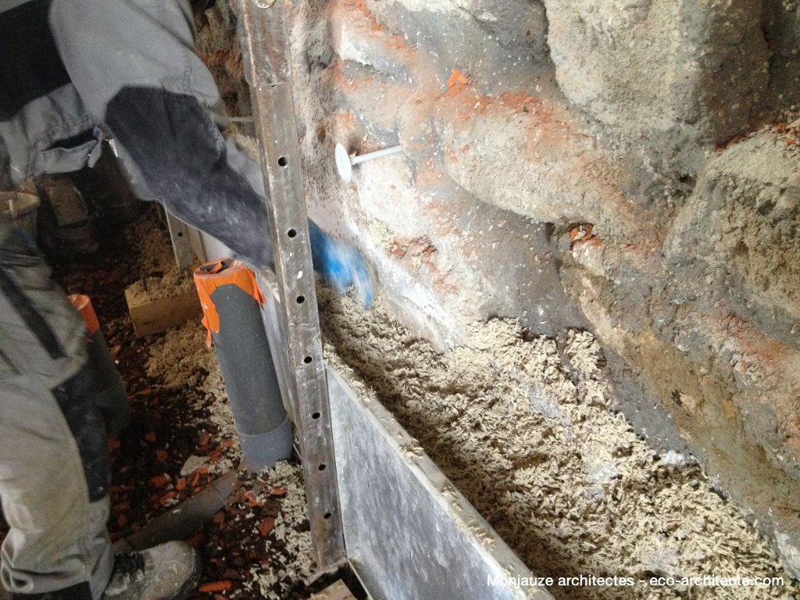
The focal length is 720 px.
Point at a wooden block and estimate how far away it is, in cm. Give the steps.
Pixel: (162, 311)
Edge pixels: (130, 314), (201, 307)
Span in the image = sqrt((201 - 130)^2 + (314 - 307)^2) = 71 px
Physical span: about 16.0 cm
Distance = focal length * physical span / span in the image = 720 * 16.0 / 71 = 162.3 cm
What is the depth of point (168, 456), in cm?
133.9
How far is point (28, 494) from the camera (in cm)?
97.1
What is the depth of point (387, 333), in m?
1.01
